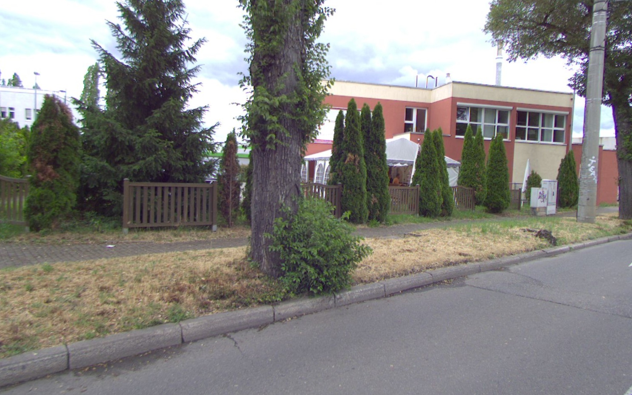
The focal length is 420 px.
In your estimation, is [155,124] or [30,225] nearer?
[30,225]

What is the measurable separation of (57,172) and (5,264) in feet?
8.54

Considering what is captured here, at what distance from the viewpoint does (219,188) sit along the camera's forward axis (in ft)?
33.0

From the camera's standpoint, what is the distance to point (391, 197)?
12839 mm

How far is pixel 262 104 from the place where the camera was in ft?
15.7

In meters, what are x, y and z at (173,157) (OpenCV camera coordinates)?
(-3.26, -0.88, 9.55)

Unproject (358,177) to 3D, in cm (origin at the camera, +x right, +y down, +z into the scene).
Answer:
(119, -55, 1201)

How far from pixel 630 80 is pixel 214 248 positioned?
56.7ft

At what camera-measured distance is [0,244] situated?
725 cm

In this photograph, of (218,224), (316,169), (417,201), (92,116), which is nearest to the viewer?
(92,116)

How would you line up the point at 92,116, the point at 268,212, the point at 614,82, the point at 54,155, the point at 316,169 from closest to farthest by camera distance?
the point at 268,212 → the point at 54,155 → the point at 92,116 → the point at 614,82 → the point at 316,169

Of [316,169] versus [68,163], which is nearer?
[68,163]

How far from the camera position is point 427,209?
14.8 metres

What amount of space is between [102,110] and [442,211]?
448 inches

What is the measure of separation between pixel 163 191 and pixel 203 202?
105 cm

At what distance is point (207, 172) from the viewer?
11.1m

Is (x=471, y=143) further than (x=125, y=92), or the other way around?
(x=471, y=143)

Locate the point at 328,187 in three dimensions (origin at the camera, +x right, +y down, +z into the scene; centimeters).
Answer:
(35, -28, 1184)

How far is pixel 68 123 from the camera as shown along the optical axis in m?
8.18

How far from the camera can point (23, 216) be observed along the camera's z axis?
7.92 meters

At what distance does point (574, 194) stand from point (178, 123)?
2202 cm

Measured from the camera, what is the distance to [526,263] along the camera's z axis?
28.0ft

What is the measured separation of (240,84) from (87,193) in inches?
266
